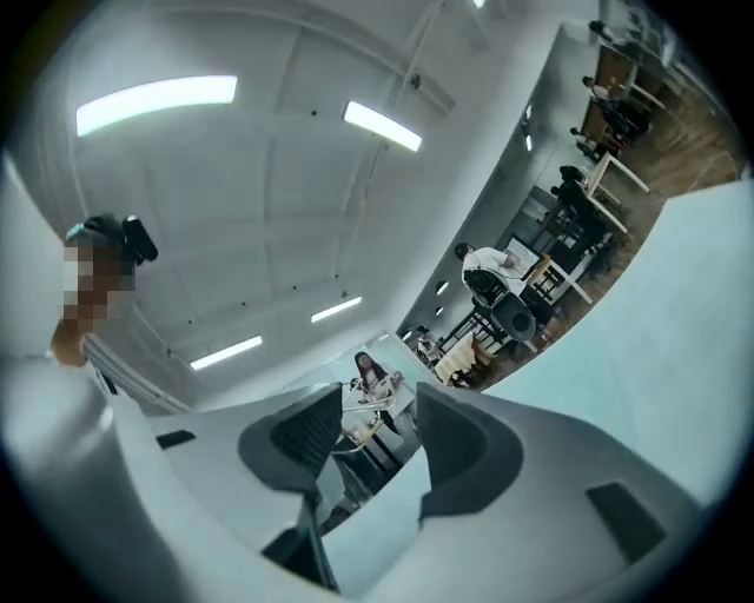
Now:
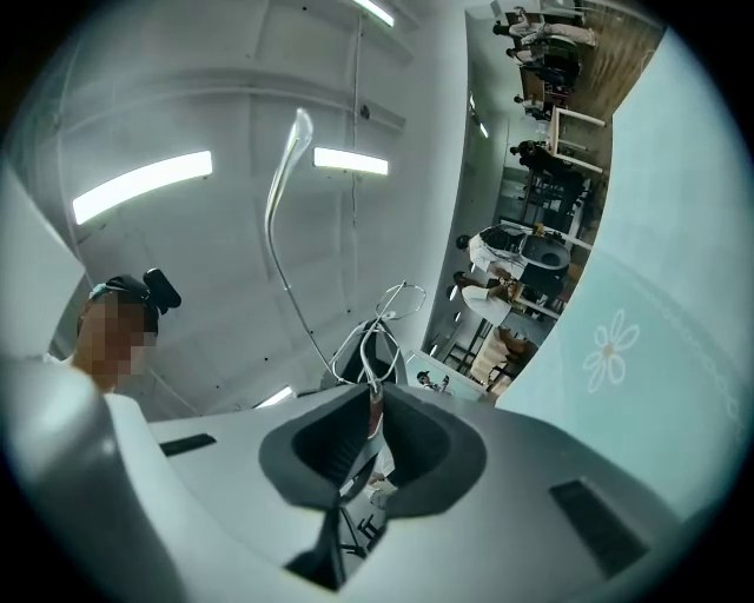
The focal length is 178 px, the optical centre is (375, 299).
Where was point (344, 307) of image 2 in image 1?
[333, 272]
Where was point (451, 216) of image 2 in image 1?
[466, 215]
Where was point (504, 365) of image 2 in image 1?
[467, 371]
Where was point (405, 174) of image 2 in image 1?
[435, 157]
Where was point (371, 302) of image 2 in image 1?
[360, 273]
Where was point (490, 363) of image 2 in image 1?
[454, 366]
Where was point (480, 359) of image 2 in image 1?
[446, 359]
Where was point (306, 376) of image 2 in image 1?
[280, 330]
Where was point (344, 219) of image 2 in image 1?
[358, 183]
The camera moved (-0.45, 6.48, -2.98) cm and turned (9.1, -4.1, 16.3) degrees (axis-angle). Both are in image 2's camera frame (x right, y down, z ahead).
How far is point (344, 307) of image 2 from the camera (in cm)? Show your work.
In image 1: (333, 272)
Lens distortion: small
With the camera's turn undone = (333, 272) rotated by (-9.1, 4.1, -16.3) degrees = (345, 311)
Parallax in y = 311 - 307 = 4 px, too small to triangulate
Estimated depth ≈ 438.0 cm
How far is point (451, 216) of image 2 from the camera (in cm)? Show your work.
In image 1: (466, 215)
Lens distortion: too large to triangulate
Estimated depth ≈ 313.5 cm
